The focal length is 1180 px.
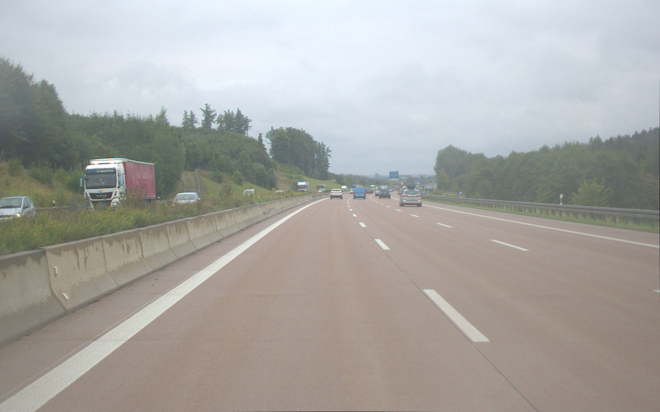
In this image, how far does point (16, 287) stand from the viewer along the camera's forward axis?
11981mm

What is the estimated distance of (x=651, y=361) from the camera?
34.6ft

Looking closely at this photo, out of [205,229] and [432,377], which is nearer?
[432,377]

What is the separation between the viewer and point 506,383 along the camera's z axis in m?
9.27

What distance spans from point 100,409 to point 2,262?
4088mm

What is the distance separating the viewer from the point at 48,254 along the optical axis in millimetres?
13500

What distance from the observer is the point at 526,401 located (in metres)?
8.47

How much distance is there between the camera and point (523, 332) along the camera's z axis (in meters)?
12.5

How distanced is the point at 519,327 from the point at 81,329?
15.5 ft

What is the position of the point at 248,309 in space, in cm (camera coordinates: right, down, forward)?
(-100, 134, 1472)

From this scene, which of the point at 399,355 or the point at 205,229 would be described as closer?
the point at 399,355

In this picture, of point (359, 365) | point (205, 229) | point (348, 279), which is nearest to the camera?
point (359, 365)

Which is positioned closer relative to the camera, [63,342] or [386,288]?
[63,342]

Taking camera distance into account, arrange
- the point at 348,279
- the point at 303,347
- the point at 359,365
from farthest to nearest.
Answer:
the point at 348,279 → the point at 303,347 → the point at 359,365

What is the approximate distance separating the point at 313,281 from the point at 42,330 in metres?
7.33

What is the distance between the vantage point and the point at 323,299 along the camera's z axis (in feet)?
53.0

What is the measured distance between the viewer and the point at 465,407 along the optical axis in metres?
8.17

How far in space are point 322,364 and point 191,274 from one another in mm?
10570

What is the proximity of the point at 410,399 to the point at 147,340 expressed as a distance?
402 cm

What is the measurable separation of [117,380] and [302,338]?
9.72 feet

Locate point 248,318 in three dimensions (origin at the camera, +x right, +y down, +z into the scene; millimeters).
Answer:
(-926, 1352, 13674)

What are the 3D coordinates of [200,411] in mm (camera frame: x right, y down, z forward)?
(-865, 1422, 8030)

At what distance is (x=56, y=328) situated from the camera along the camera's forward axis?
12.6 m
